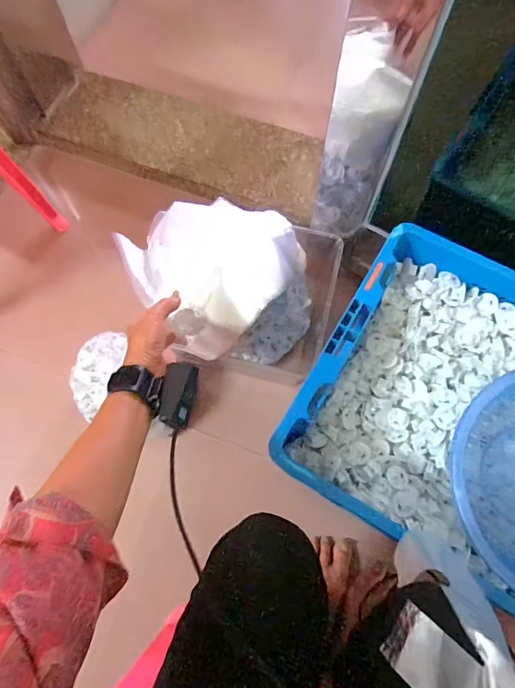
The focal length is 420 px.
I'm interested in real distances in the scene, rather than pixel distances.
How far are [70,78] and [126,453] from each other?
42.59 inches

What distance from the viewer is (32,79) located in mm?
1020

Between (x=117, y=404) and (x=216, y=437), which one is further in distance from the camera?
(x=216, y=437)

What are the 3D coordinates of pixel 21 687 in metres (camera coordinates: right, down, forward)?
(-0.124, 0.179, 0.220)

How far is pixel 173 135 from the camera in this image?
1.023 meters

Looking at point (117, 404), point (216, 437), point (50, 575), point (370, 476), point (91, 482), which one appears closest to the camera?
point (50, 575)

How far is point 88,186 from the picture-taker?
0.993 m

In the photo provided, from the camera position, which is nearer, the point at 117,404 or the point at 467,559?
the point at 117,404

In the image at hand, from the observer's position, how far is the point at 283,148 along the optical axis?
3.302ft

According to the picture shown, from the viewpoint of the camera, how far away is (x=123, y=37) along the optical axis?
109.8 cm

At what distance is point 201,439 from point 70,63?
0.995 metres

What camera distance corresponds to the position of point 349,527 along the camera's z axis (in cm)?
79.1

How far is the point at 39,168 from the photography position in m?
1.063

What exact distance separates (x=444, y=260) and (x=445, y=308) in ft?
0.238

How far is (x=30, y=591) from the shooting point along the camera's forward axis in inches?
10.27

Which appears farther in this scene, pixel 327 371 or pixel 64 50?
pixel 64 50

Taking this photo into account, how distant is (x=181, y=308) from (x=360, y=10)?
0.703 metres

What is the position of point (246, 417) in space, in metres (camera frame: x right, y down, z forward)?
(-0.023, 0.148, 0.844)

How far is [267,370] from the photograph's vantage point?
2.786ft

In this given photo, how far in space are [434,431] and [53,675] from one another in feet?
1.730

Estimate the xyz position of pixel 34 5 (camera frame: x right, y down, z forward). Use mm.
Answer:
(-502, -759, 943)

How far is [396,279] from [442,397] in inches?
7.62

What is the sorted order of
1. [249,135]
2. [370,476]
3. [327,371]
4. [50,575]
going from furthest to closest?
[249,135], [370,476], [327,371], [50,575]
